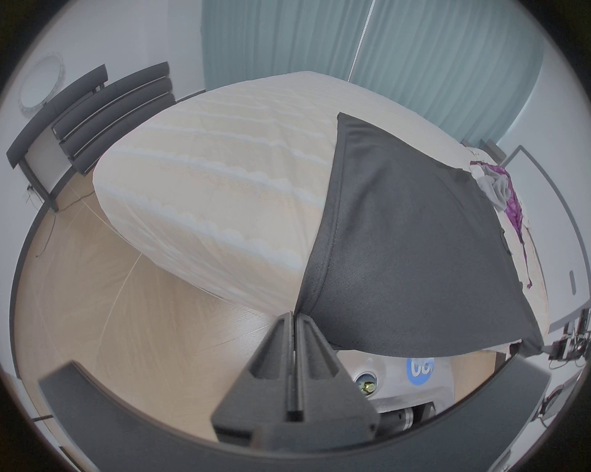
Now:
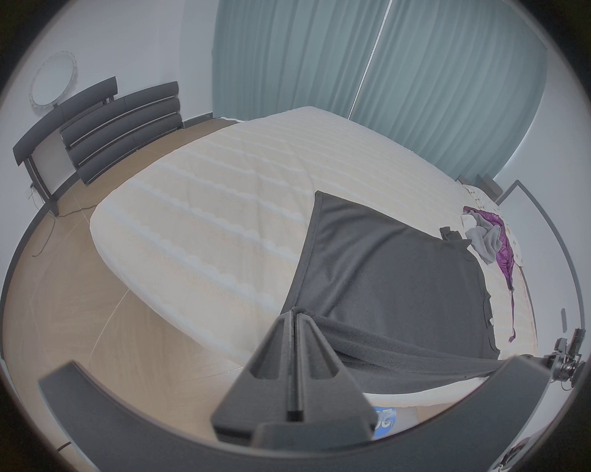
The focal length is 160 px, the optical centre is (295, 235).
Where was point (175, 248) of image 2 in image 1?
[194, 159]
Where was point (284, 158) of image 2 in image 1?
[295, 100]
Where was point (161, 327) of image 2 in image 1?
[172, 295]
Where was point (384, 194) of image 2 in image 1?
[397, 133]
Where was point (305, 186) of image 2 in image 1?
[322, 117]
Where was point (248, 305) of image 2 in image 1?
[285, 199]
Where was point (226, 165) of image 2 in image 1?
[238, 104]
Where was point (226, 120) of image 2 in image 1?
hidden
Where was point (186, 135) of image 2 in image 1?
hidden
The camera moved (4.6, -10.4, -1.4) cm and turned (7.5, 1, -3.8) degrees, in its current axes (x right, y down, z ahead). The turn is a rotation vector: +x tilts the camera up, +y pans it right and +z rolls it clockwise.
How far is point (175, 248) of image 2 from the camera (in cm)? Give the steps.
Same point in image 1: (194, 159)
Lens distortion: too large to triangulate
Estimated depth ≈ 20.1 cm
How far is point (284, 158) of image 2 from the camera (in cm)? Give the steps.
Same point in image 1: (295, 100)
Lens distortion: too large to triangulate
Estimated depth ≈ 40.6 cm
